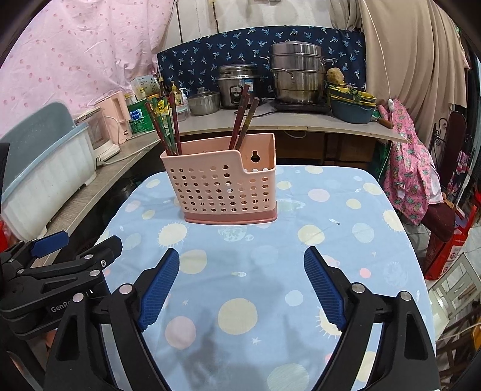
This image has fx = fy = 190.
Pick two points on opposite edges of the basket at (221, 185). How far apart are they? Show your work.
Real size ≈ 15.8 cm
Edges: (216, 138), (223, 224)
Size in pixels = √((223 - 216)² + (224 - 138)²) = 86 px
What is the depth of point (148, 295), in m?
0.068
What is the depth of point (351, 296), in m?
0.062
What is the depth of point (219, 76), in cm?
85.7
